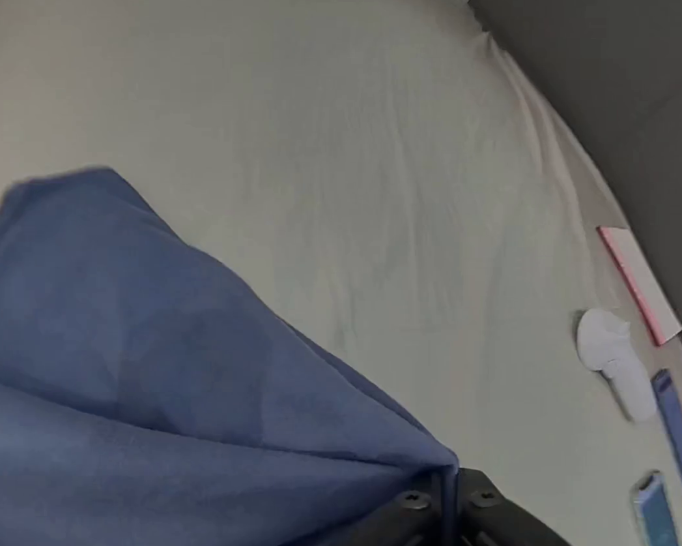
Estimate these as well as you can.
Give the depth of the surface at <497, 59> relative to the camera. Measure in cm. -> 37.0 cm
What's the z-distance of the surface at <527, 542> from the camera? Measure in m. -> 0.056 m
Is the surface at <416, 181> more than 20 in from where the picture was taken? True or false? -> false
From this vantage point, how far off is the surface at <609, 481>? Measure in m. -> 0.155 m
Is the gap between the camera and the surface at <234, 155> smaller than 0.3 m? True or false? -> true
